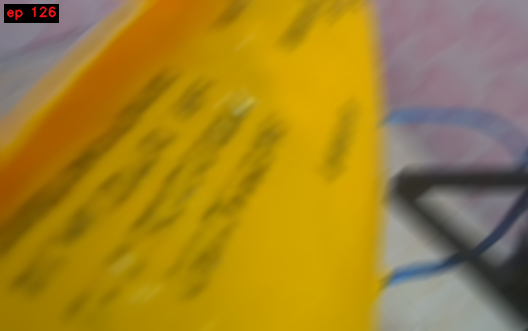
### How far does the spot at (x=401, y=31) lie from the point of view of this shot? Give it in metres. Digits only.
0.615

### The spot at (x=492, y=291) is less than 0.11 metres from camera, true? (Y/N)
N.

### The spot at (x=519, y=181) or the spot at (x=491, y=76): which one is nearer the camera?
spot at (x=519, y=181)

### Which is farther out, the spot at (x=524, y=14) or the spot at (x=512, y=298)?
spot at (x=524, y=14)

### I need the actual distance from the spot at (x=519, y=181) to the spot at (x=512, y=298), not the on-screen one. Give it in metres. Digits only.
0.046

